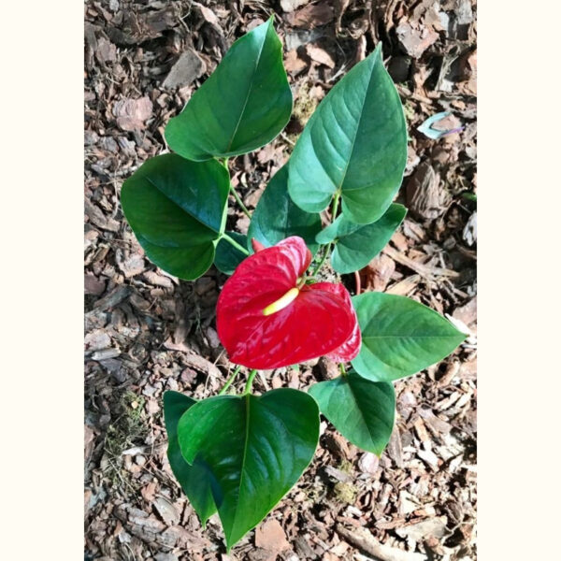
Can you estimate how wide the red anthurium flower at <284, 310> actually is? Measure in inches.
Around 4 in.
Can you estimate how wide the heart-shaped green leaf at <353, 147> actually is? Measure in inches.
Around 3 in.
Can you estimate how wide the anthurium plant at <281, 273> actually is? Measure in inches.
Around 10 in.
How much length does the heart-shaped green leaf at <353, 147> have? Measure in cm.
Around 13 cm.
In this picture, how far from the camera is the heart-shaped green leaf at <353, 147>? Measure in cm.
Around 69 cm.
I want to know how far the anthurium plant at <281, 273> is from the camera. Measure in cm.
Around 66 cm.
